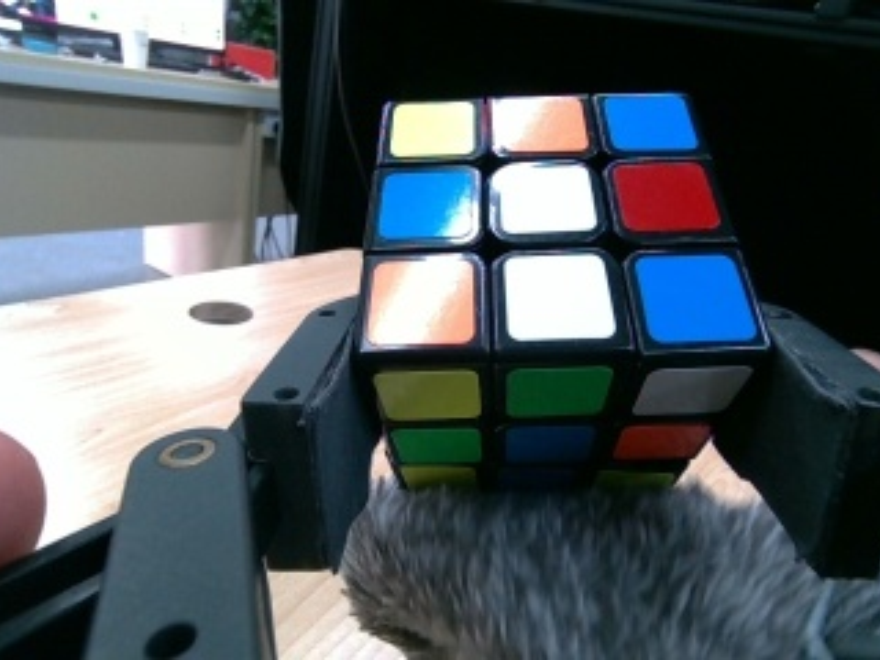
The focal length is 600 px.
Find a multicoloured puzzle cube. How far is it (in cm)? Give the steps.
Pixel: (562, 342)
Edges: (361, 291), (752, 291)
Size in pixels = 752 - 361 = 391 px
Real size ≈ 5.8 cm
Depth = focal length * real size / size in pixels = 600 * 5.8 / 391 = 8.9 cm
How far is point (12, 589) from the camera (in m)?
0.064
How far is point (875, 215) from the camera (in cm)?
107.7
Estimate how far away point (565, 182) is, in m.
0.098
